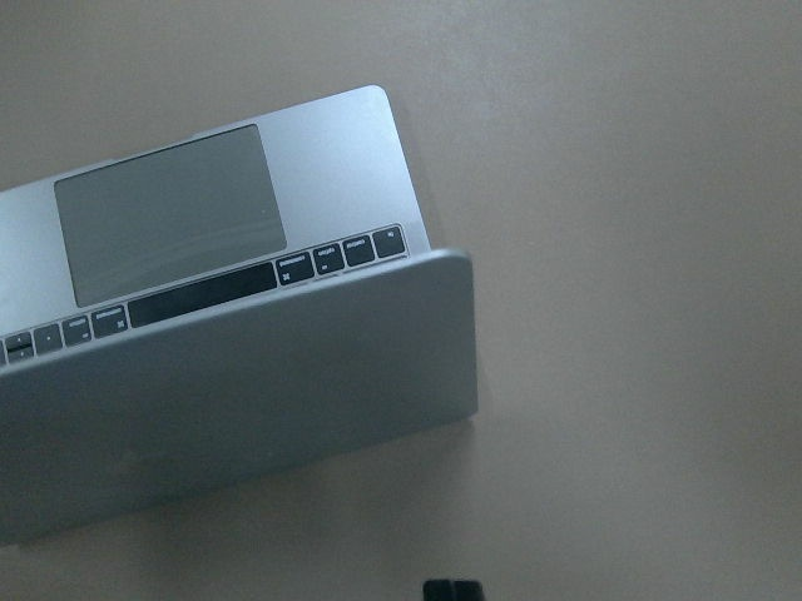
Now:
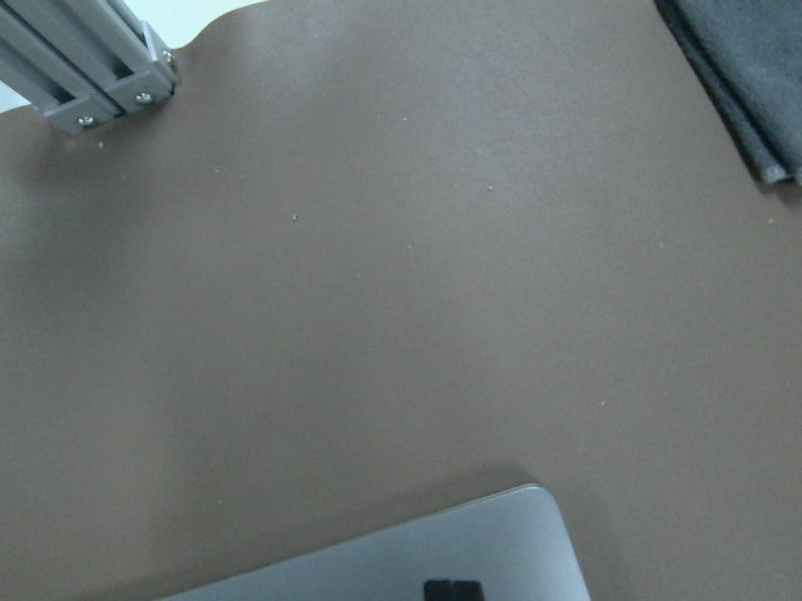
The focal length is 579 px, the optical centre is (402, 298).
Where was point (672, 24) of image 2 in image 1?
out of view
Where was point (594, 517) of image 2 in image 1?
[413, 115]
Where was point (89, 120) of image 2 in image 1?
out of view
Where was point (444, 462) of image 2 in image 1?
[316, 81]
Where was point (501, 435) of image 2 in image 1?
[357, 64]
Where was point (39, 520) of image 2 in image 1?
[25, 121]
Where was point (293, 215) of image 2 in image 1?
out of view
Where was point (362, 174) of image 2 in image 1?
out of view
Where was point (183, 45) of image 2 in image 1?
out of view
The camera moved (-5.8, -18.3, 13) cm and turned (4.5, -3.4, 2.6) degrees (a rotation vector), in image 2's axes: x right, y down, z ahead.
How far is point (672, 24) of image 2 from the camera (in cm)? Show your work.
Match in image 1: out of view, so can't triangulate
Estimated depth: about 29.0 cm
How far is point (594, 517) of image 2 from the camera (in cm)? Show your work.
Match in image 1: (413, 115)
Lens distortion: small
With the camera's turn undone = (413, 115) rotated by (-4.5, 3.4, -2.6) degrees = (440, 162)
Disparity in y = 162 - 517 = -355 px
Pixels from centre = 162 - 298 = -136 px
Depth = (focal length * move down - pixels from centre * move ahead) / disparity = (579 * (-18.3) - (-136) * 13) / (-355) = (-10595.7 - (-1768)) / (-355) = -8827.7 / (-355) = 24.9 cm
